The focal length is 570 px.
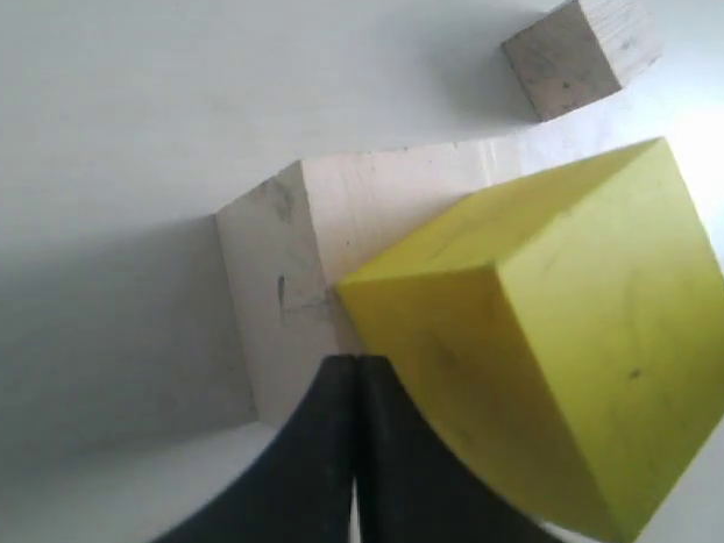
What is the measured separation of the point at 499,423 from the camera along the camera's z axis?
0.120 m

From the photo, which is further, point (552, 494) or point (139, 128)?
point (139, 128)

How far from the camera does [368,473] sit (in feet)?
0.296

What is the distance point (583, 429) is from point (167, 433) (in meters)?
0.144

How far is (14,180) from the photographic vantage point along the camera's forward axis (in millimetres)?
183

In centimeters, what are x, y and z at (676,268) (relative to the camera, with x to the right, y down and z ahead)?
(6.7, -0.1, 12.4)

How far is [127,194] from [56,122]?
3.2cm

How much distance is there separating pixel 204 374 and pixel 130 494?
44 mm

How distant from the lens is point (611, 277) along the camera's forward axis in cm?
11.4

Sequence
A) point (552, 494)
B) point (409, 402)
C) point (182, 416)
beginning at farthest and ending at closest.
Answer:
point (182, 416), point (552, 494), point (409, 402)

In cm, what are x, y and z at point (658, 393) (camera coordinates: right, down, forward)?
(5.9, 2.4, 11.7)

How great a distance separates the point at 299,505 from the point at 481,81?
0.265 m

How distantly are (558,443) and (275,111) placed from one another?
172 millimetres

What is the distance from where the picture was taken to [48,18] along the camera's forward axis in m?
0.191

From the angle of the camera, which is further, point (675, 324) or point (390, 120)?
point (390, 120)

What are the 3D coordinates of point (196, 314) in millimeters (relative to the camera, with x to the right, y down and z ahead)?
(-60, 15, 208)

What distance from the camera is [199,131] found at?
8.44 inches

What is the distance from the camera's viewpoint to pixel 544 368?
0.103 metres

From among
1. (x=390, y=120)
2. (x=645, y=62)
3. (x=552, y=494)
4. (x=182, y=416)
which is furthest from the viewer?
(x=645, y=62)

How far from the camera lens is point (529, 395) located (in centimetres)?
10.8

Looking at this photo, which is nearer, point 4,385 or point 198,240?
point 4,385

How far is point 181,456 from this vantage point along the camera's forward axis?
201mm

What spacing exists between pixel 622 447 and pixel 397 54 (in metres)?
0.208
